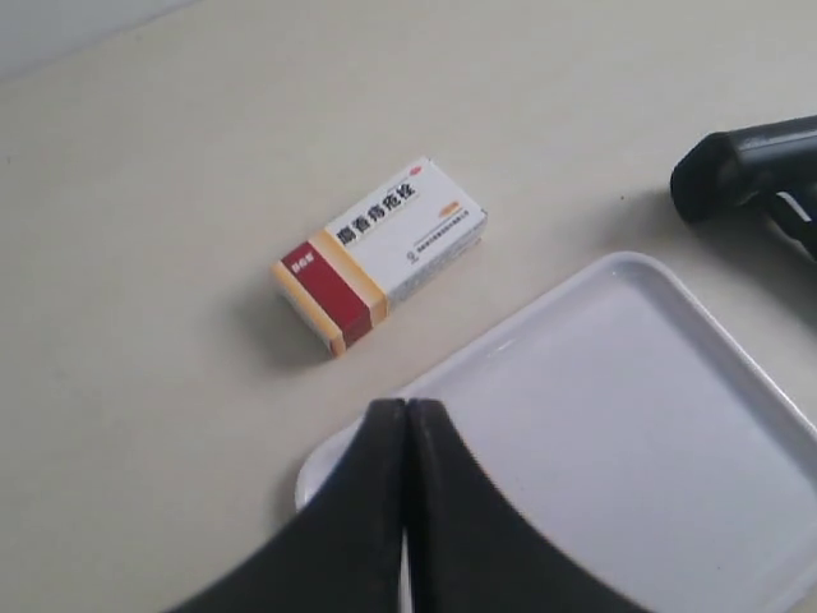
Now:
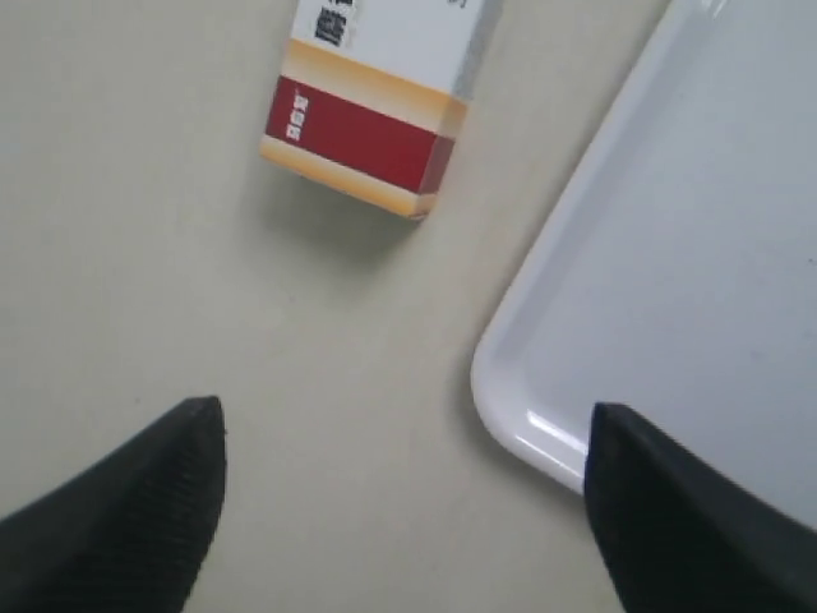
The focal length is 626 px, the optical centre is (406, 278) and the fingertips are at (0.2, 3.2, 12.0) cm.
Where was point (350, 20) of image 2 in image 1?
[357, 238]
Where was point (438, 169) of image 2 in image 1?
[358, 331]
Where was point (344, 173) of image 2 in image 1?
[309, 299]
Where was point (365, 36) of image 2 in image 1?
[360, 248]
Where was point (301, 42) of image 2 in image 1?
[327, 233]
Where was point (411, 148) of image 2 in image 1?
[352, 307]
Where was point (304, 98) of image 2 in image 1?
[312, 256]
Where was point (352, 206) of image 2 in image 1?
[293, 331]
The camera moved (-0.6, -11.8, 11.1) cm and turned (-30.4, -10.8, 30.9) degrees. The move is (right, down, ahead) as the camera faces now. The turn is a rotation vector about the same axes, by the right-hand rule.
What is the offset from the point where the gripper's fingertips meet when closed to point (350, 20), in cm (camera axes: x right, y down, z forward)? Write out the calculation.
In image 1: (357, 238)
Lens distortion: small
Without the rotation = (357, 238) rotated by (30.4, 10.8, -30.9) degrees = (357, -121)
Parallax in y = -121 − 20 = -141 px
Pixels from centre = -121 − 278 = -399 px
Depth = (focal length × move down − pixels from centre × move ahead) / parallax = (626 × (-11.8) − (-399) × 11.1) / (-141) = (-7386.8 − (-4428.9)) / (-141) = -2957.9 / (-141) = 21.0 cm
Right of the camera = (x − centre x) × depth / focal length = (350 − 406) × 21.0 / 626 = -1.9 cm
Down from the camera = (y − centre y) × depth / focal length = (20 − 278) × 21.0 / 626 = -8.7 cm
Offset = (right, down, depth) − fingertips = (-1.9, -8.7, 21.0) − (0.2, 3.2, 12.0) = (-2.1, -11.9, 9.0) cm
Is that point where the fingertips would close? no
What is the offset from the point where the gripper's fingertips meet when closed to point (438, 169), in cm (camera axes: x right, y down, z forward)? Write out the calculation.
In image 1: (358, 331)
Lens distortion: small
Without the rotation = (358, 331) rotated by (30.4, 10.8, -30.9) degrees = (416, -19)
Parallax in y = -19 − 169 = -188 px
Pixels from centre = -19 − 278 = -297 px
Depth = (focal length × move down − pixels from centre × move ahead) / parallax = (626 × (-11.8) − (-297) × 11.1) / (-188) = (-7386.8 − (-3296.7)) / (-188) = -4090.1 / (-188) = 21.8 cm
Right of the camera = (x − centre x) × depth / focal length = (438 − 406) × 21.8 / 626 = 1.1 cm
Down from the camera = (y − centre y) × depth / focal length = (169 − 278) × 21.8 / 626 = -3.8 cm
Offset = (right, down, depth) − fingertips = (1.1, -3.8, 21.8) − (0.2, 3.2, 12.0) = (0.9, -7.0, 9.8) cm
Is that point where the fingertips would close? no
